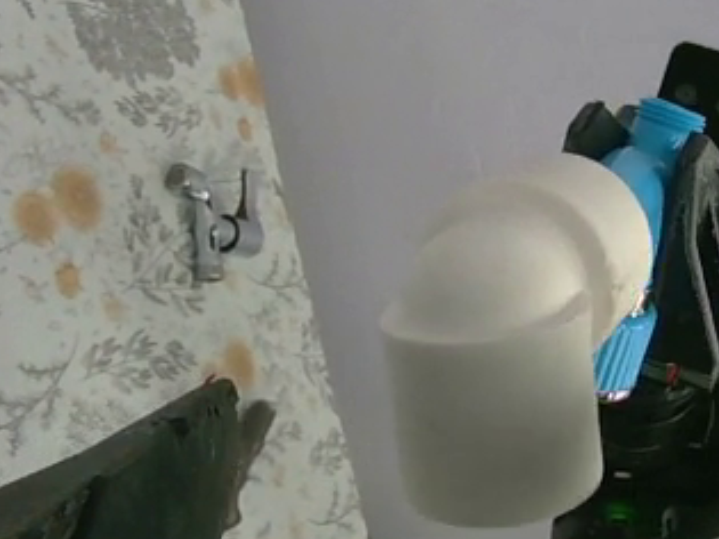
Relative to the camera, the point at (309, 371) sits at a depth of 78.0 centimeters.
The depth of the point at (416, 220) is 83.4 centimeters.
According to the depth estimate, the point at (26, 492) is 10.2 centimeters from the camera.
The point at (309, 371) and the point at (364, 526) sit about 15.4 centimeters from each other.
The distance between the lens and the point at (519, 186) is 15.1 centimeters.
